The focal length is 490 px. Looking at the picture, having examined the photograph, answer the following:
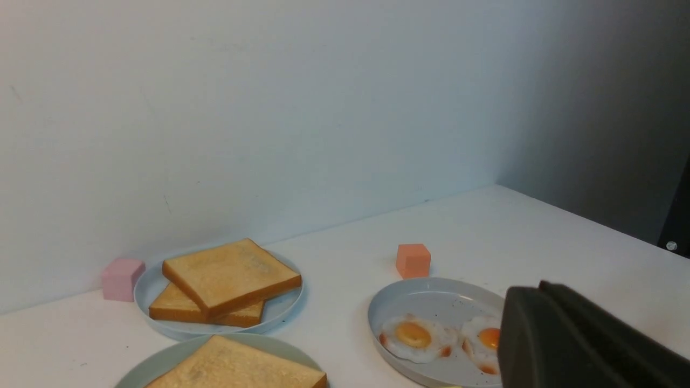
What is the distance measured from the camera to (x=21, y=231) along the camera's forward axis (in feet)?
1.635

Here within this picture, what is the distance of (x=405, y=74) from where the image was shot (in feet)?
2.427

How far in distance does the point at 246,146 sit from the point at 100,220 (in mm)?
188

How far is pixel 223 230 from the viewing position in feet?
2.119

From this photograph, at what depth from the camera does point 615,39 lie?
1.074 meters

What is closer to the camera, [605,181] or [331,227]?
[331,227]

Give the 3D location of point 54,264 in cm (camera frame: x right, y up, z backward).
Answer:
(-31.7, -7.0, -52.9)

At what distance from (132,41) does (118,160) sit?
127 millimetres

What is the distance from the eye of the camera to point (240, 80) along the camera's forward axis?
1.911 ft

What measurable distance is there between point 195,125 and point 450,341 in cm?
37.7

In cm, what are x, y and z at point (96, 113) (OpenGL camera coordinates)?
(-25.9, 8.9, -50.3)

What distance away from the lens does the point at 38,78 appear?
1.516 feet

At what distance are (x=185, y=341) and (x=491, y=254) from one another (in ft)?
1.533

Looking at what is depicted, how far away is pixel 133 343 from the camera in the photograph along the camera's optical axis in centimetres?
48.4

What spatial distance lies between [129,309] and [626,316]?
0.590 metres

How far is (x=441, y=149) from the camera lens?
86.3cm

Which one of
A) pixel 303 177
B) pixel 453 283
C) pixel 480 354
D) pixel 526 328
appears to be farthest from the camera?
pixel 303 177

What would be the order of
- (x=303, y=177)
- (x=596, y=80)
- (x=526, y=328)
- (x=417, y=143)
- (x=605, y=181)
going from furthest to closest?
(x=605, y=181) > (x=596, y=80) > (x=417, y=143) > (x=303, y=177) > (x=526, y=328)

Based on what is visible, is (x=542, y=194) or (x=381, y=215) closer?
(x=381, y=215)

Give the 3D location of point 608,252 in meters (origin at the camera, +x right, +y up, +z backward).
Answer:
(0.413, -0.084, -0.778)

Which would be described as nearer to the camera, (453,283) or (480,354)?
(480,354)

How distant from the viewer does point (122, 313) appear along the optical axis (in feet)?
1.724

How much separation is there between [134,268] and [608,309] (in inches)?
22.73
